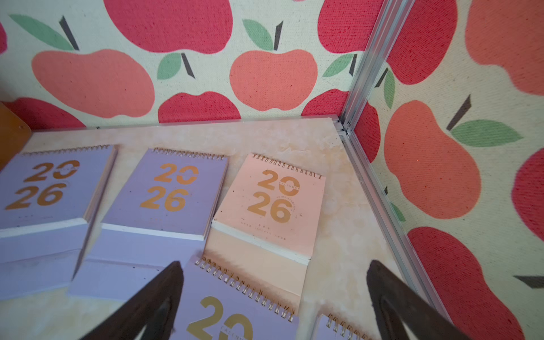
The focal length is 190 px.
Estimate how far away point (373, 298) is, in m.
0.088
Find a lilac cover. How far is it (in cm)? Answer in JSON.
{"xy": [187, 221], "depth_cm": 27.3}
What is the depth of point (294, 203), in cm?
30.1
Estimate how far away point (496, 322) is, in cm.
25.4
